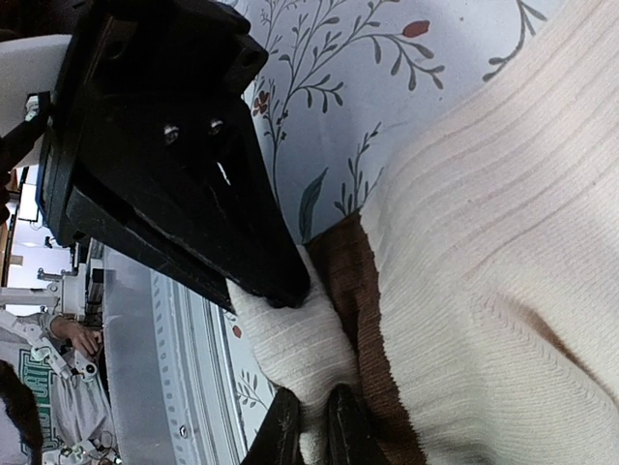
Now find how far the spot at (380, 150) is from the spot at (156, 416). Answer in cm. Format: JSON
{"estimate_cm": 30.5}
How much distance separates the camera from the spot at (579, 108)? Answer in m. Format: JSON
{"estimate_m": 0.058}
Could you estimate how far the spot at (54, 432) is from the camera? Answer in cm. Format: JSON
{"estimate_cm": 59.7}
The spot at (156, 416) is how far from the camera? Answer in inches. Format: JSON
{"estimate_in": 10.1}
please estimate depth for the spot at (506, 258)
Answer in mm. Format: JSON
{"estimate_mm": 62}
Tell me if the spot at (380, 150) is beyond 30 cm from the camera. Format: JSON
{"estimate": false}
